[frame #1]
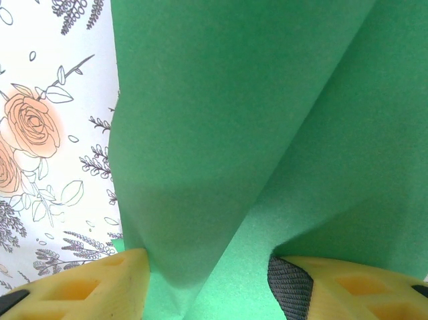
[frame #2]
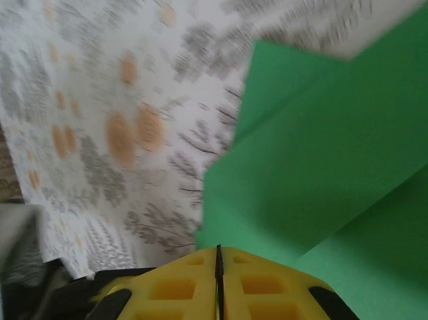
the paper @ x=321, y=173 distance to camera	8.3 cm
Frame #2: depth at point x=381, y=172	7.0 cm
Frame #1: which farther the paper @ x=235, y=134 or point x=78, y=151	point x=78, y=151
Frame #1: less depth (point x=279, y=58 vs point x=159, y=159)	point x=279, y=58
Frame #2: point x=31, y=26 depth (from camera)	26.2 cm
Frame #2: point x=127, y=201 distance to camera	20.4 cm
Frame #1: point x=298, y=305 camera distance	7.5 cm
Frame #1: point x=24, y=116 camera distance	10.0 cm
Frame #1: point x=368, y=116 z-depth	6.1 cm
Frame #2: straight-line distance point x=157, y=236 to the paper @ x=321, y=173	13.4 cm
